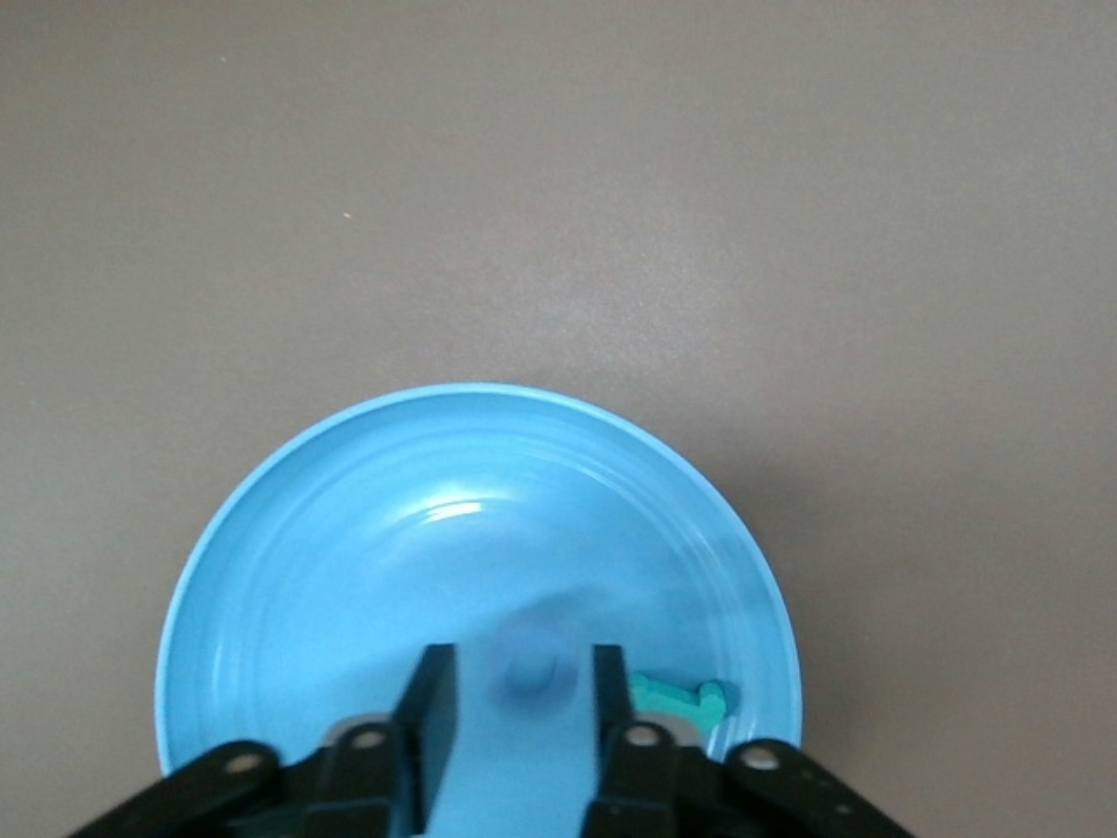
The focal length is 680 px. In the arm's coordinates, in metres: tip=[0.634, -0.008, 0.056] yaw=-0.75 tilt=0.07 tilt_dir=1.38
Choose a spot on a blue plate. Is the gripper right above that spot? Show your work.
Blue plate: at (513, 524)
Going straight down, the gripper lands at: (540, 607)
Offset right in the image ≈ -0.008 m
Offset up in the image ≈ 0.028 m
Image right, in the arm's axes = (cos(yaw), sin(yaw)) = (cos(-0.75), sin(-0.75)) = (0.732, -0.682)
Image up, in the arm's axes = (-sin(yaw), cos(yaw)) = (0.682, 0.732)
Move = offset right × image right + offset up × image up = -0.008 × (0.732, -0.682) + 0.028 × (0.682, 0.732) = (0.013, 0.026) m
Target = tip + move = (0.634, -0.008) + (0.013, 0.026) = (0.647, 0.018) m
Distance to move = √(0.013² + 0.026²) = 0.029 m
Lined up (within 0.02 m)? 0.029 ≥ 0.02, so no
